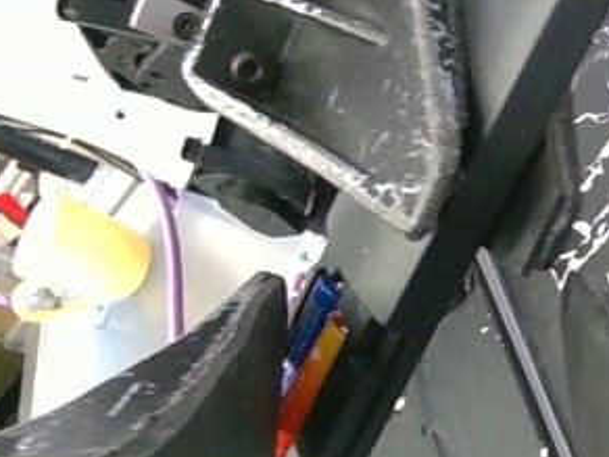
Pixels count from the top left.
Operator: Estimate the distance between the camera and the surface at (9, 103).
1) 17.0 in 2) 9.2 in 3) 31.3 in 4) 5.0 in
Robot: 1) 17.0 in
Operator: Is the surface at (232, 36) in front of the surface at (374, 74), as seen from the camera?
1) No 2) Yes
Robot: 1) No
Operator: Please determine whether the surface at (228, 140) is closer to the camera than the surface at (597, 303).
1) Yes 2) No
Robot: 2) No
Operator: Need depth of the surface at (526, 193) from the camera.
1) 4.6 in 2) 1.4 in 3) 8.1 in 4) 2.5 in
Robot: 1) 4.6 in
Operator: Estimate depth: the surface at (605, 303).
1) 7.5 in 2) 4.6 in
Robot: 2) 4.6 in
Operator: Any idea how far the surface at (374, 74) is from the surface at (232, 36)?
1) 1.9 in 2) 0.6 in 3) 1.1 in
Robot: 1) 1.9 in
